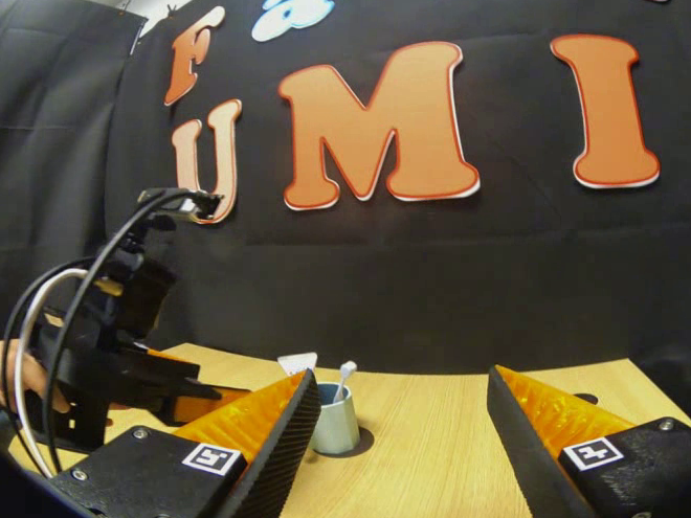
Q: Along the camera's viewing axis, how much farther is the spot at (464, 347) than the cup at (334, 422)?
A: 6 inches
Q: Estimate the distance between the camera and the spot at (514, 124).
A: 16 inches
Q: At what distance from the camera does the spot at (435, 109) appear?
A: 18 inches
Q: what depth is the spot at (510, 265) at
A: 18 inches
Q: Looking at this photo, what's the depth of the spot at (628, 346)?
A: 16 inches
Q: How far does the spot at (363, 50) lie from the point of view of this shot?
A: 19 inches
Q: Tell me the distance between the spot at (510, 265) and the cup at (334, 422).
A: 14 inches
